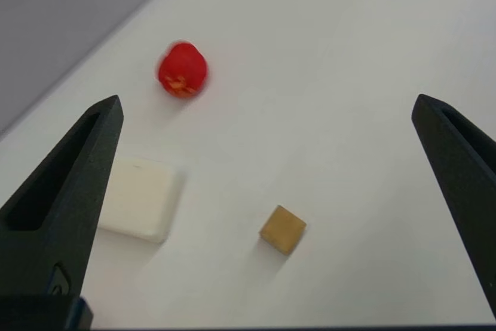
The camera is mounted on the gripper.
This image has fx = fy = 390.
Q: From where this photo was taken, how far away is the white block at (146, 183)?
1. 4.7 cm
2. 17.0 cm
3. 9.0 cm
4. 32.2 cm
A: 4
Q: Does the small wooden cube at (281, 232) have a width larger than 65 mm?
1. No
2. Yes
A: 1
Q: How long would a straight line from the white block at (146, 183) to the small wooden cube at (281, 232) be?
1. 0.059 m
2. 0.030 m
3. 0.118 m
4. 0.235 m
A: 3
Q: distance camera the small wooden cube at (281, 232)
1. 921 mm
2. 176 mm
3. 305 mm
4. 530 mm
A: 3
